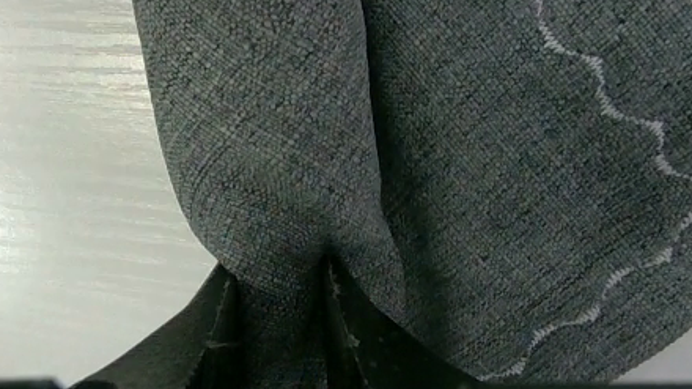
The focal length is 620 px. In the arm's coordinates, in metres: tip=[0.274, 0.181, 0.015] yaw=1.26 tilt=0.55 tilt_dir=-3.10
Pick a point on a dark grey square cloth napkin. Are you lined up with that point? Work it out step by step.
Dark grey square cloth napkin: at (452, 51)
Going straight down, the gripper lands at: (281, 279)
Error right in the picture ≈ 0.036 m
Error up in the picture ≈ 0.055 m
Picture right, in the arm's axes = (cos(yaw), sin(yaw)) = (cos(1.26), sin(1.26)) = (0.306, 0.952)
Picture up, in the arm's axes = (-sin(yaw), cos(yaw)) = (-0.952, 0.306)
Move = error right × picture right + error up × picture up = 0.036 × (0.306, 0.952) + 0.055 × (-0.952, 0.306) = (-0.041, 0.051) m
Target = tip + move = (0.274, 0.181) + (-0.041, 0.051) = (0.233, 0.232) m
Length of the move = √((-0.041)² + 0.051²) = 0.065 m
Lined up (within 0.02 m)? 0.065 ≥ 0.02, so no
